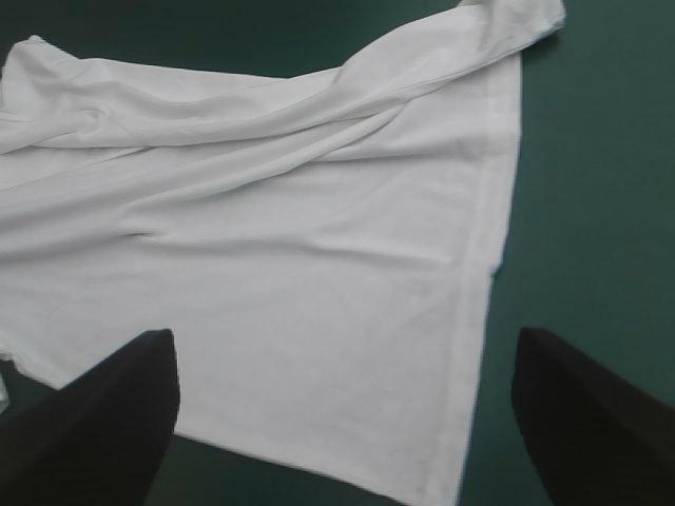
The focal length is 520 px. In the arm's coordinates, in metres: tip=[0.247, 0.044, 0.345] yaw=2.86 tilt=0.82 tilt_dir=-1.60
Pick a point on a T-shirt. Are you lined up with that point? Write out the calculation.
T-shirt: at (308, 224)
Where the gripper would land if lowered vertically: (433, 432)
Offset right in the image ≈ -0.093 m
Offset up in the image ≈ 0.160 m
Image right, in the arm's axes = (cos(yaw), sin(yaw)) = (cos(2.86), sin(2.86)) = (-0.961, 0.278)
Image up, in the arm's axes = (-sin(yaw), cos(yaw)) = (-0.278, -0.961)
Move = offset right × image right + offset up × image up = -0.093 × (-0.961, 0.278) + 0.160 × (-0.278, -0.961) = (0.045, -0.180) m
Target = tip + move = (0.247, 0.044) + (0.045, -0.180) = (0.292, -0.136) m
Distance to move = √(0.045² + (-0.180)²) = 0.186 m
Lined up (within 0.02 m)? 0.186 ≥ 0.02, so no
